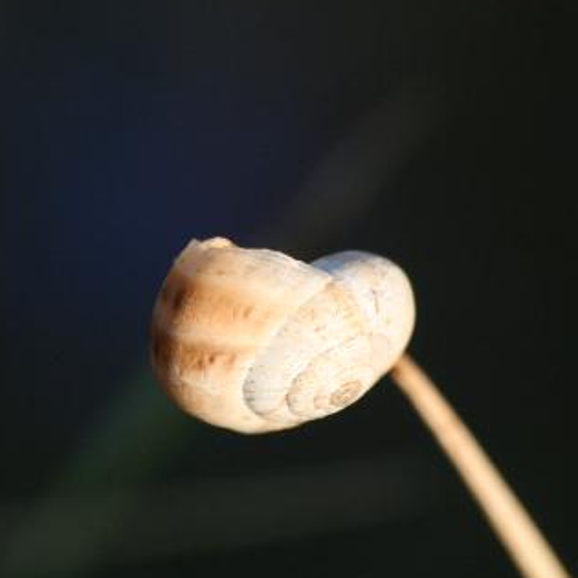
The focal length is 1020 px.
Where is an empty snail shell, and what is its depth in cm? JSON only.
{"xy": [276, 333], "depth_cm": 5.0}
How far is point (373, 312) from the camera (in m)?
0.05
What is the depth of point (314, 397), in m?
0.05
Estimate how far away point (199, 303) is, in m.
0.05
